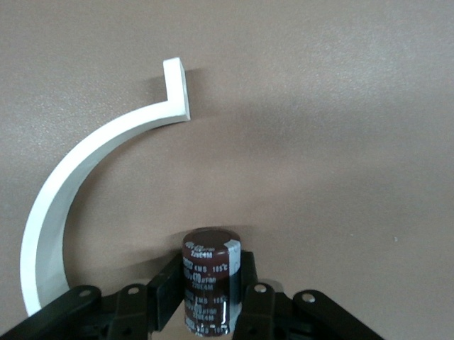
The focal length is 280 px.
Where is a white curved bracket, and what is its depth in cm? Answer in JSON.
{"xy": [43, 278], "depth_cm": 13.0}
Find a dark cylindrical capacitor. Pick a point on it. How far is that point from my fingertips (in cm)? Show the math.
Where the fingertips would meet: pixel (212, 276), depth ≈ 16.4 cm
Dark cylindrical capacitor: pixel (211, 249), depth ≈ 12.5 cm
Forward = object depth - fingertip depth = 12.5 - 16.4 = -3.9 cm
Right of the fingertips ≈ 0.2 cm
Down from the fingertips ≈ -2.7 cm
Total distance = √(forward² + right² + down²) = √((-3.9)² + 0.2² + (-2.7)²) = 4.7 cm
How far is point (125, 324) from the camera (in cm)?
9.0
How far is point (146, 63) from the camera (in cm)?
13.8
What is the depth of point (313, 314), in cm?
10.0
